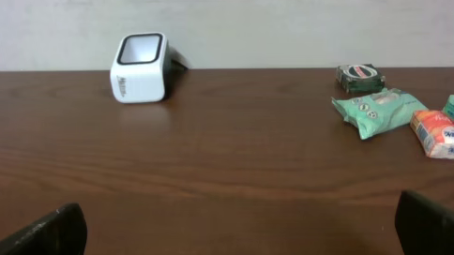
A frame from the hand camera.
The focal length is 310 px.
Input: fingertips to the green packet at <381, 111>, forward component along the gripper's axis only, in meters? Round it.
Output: 0.29 meters
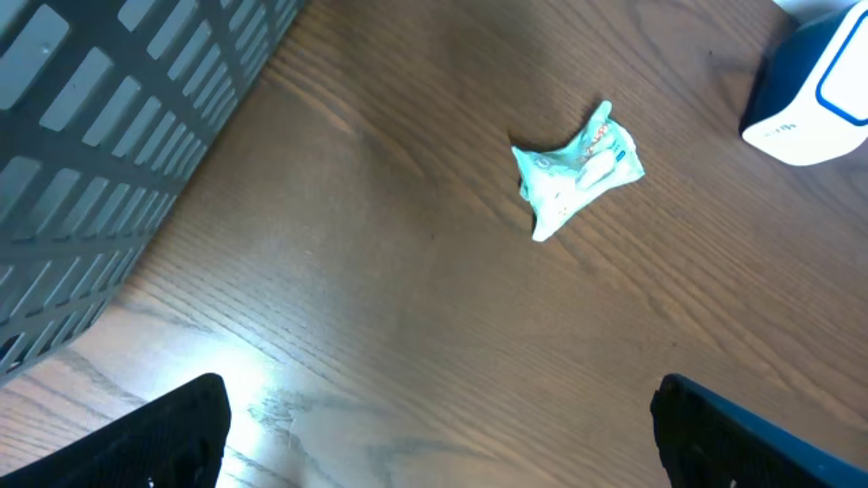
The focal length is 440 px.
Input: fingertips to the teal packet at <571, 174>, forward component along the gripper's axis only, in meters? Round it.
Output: 0.28 meters
